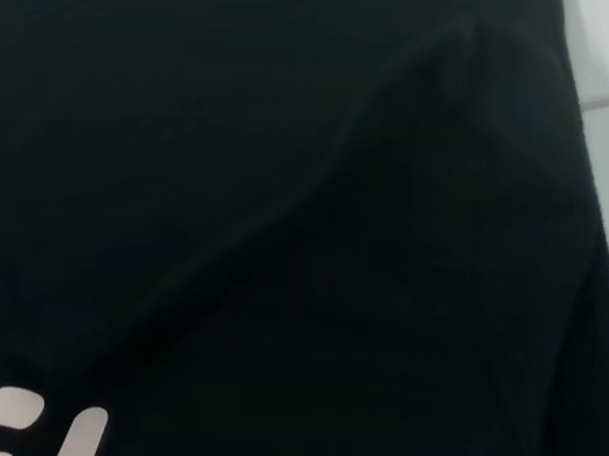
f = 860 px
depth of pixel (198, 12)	0.380 meters.
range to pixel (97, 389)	0.275 meters.
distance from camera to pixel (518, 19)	0.319 meters.
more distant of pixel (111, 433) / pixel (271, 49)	Pixel (271, 49).
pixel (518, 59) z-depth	0.305 meters.
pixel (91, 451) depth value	0.263 meters.
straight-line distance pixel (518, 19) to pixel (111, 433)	0.203 meters.
